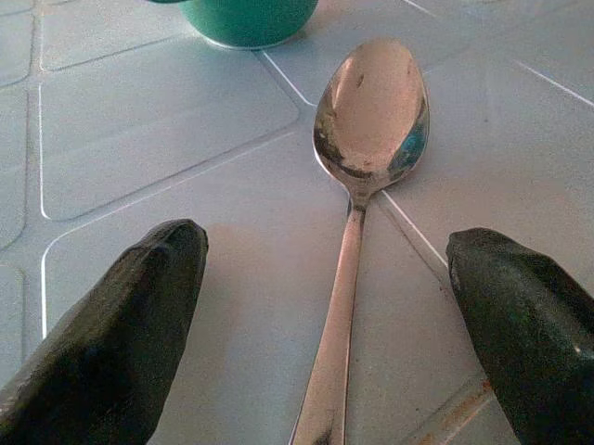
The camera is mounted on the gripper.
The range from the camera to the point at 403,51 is 135 millimeters.
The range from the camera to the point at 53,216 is 120 millimeters.
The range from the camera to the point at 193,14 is 169 millimeters.
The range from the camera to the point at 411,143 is 124 millimeters.
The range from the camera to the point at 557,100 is 156 millimeters.
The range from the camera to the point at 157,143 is 142 millimeters.
